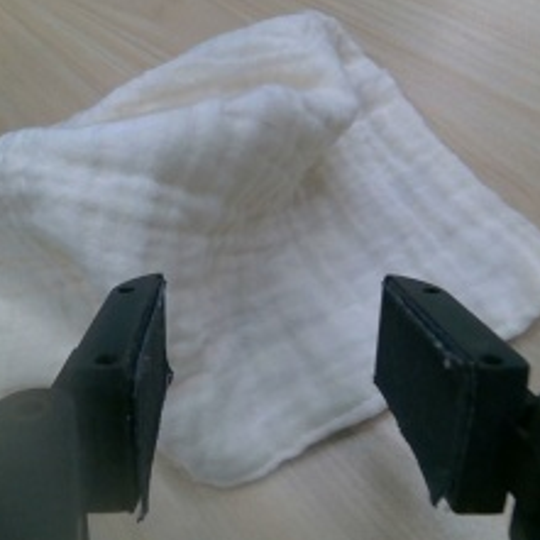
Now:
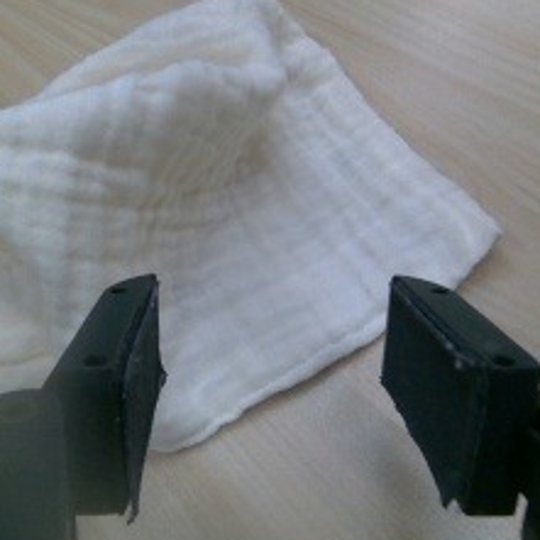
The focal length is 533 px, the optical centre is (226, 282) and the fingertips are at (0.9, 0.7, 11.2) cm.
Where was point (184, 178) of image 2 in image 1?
[252, 203]
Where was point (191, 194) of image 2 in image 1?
[255, 218]
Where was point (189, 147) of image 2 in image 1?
[265, 174]
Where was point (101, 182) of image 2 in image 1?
[179, 207]
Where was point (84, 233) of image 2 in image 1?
[159, 260]
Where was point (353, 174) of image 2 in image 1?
[415, 202]
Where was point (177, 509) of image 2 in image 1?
out of view
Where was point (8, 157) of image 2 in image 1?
[86, 177]
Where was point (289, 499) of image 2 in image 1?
[348, 532]
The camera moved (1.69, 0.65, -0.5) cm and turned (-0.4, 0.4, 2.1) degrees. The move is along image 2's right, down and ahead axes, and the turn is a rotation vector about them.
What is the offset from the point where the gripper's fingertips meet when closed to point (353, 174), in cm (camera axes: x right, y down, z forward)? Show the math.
Same point in image 1: (415, 202)
Lens distortion: small
With the camera's turn undone = (415, 202) rotated by (0.4, -0.4, -2.1) degrees = (408, 192)
Parallax in x = 408 - 353 = 55 px
Pixels from centre = 408 - 226 = 182 px
Depth = (focal length · move right - pixels from centre · move ahead) / parallax = (533 · 1.69 - 182 · (-0.5)) / 55 = (900.77 - (-91)) / 55 = 991.77 / 55 = 18.0 cm
Right of the camera = (x - centre x) · depth / focal length = (353 - 226) · 18.0 / 533 = 4.3 cm
Down from the camera = (y - centre y) · depth / focal length = (174 - 282) · 18.0 / 533 = -3.6 cm
From the fingertips = (right, down, depth) - fingertips = (4.3, -3.6, 18.0) - (0.9, 0.7, 11.2) = (3.4, -4.3, 6.8) cm
Between the fingers? no
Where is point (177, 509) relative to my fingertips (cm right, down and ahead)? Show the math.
Same point in image 1: out of view, so can't triangulate
Depth ≈ 13.3 cm
Right of the camera = (x - centre x) · depth / focal length = (177 - 226) · 13.3 / 533 = -1.2 cm
Down from the camera = (y - centre y) · depth / focal length = (509 - 282) · 13.3 / 533 = 5.7 cm
From the fingertips = (right, down, depth) - fingertips = (-1.2, 5.7, 13.3) - (0.9, 0.7, 11.2) = (-2.1, 5.0, 2.1) cm
Between the fingers? no
